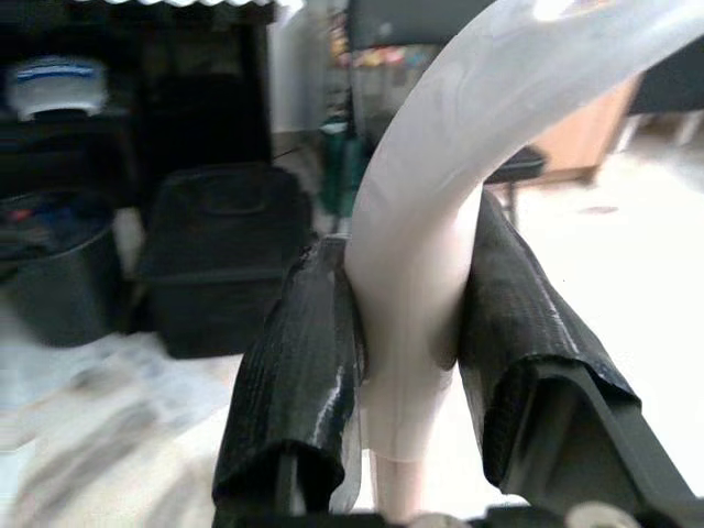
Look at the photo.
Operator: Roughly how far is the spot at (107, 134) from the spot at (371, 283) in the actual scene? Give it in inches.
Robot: Roughly 41.6 in.
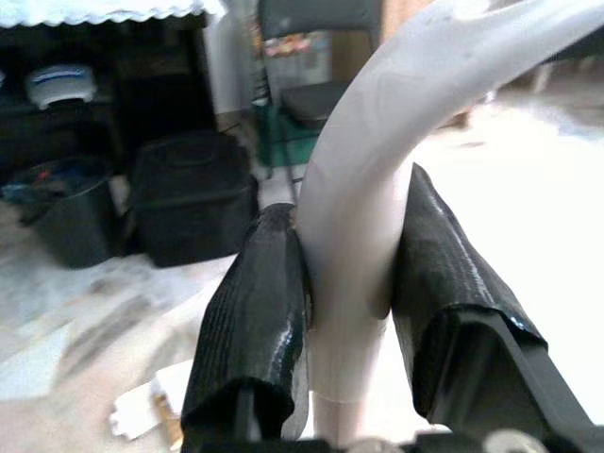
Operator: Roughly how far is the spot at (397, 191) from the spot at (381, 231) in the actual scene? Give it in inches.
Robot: Roughly 0.3 in.
